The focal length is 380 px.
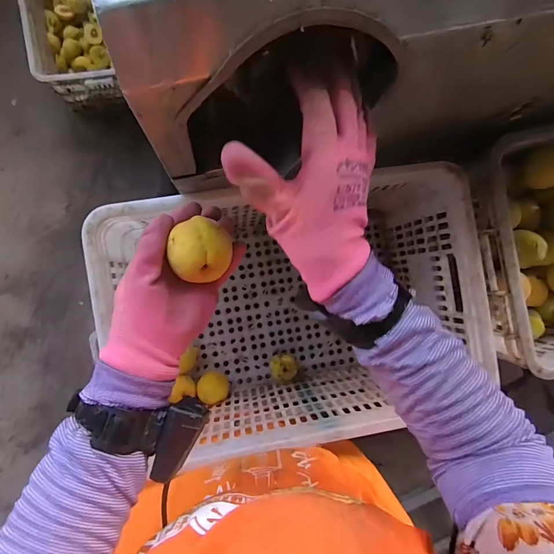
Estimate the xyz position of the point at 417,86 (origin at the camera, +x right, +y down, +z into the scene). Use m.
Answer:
(0.169, -0.229, 0.459)

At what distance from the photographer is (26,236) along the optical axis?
1.374 meters

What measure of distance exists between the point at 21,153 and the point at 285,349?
1291 millimetres

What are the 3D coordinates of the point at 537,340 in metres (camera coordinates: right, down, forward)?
(0.447, 0.109, 0.656)

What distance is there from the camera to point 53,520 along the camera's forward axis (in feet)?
0.972

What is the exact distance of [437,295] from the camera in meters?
0.647

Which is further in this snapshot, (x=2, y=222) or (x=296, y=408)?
(x=2, y=222)

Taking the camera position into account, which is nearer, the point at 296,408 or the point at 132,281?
the point at 132,281

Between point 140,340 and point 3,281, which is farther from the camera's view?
point 3,281

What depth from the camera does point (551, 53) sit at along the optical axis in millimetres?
389

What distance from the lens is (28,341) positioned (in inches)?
54.76

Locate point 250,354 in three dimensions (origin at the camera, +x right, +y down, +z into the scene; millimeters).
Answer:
(-53, 156, 766)

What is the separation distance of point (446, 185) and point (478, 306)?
0.181 m

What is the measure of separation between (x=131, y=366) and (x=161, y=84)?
21.6cm

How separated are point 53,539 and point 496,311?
2.075 feet

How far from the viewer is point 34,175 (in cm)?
140.4

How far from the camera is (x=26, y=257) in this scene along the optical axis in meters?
1.371

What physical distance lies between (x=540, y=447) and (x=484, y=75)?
0.381 metres

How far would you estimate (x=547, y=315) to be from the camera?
2.200ft

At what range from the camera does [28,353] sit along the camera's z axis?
55.17 inches

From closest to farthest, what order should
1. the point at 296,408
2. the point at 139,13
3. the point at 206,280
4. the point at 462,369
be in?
the point at 139,13 < the point at 462,369 < the point at 206,280 < the point at 296,408

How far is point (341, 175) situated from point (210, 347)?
0.562 metres

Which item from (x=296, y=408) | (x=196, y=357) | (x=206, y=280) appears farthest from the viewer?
(x=196, y=357)
